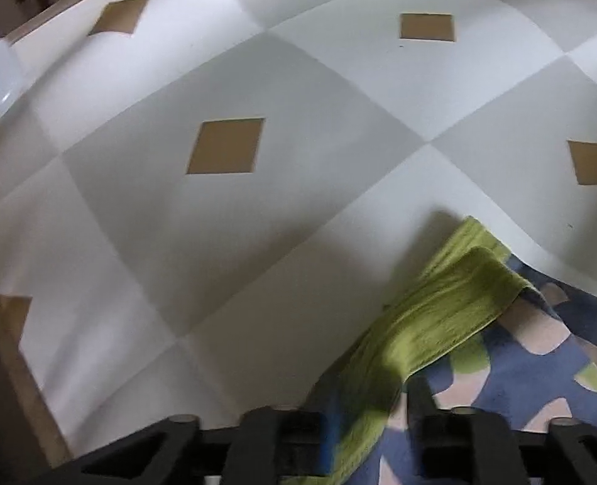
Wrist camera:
1. Please tell me the depth of point (x=525, y=110) as seen from the camera. Roughly is fine.
302 mm from the camera.
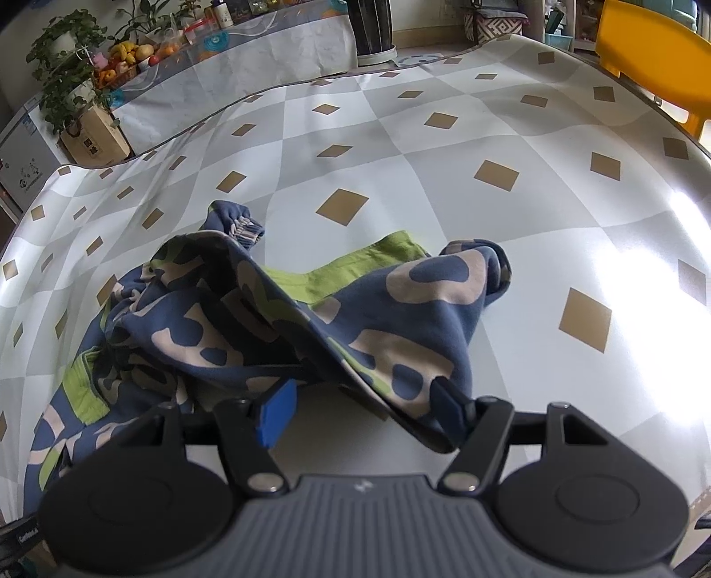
2. Please tell me the depth of point (x=239, y=193) as seen from the camera. Roughly is fine.
450 mm from the camera.
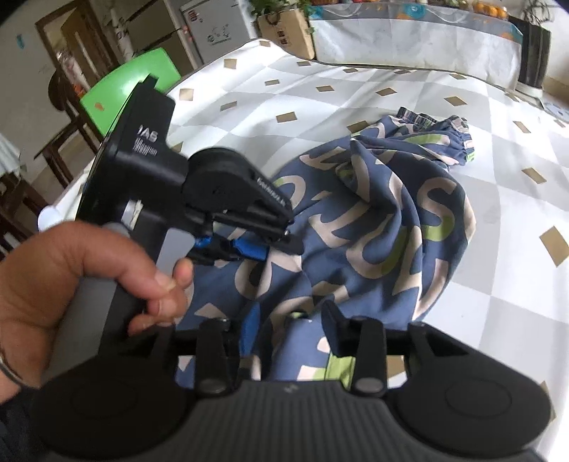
3. Please tell me the depth of point (x=279, y=92) as seen from the camera. Roughly is fine.
620 mm from the camera.
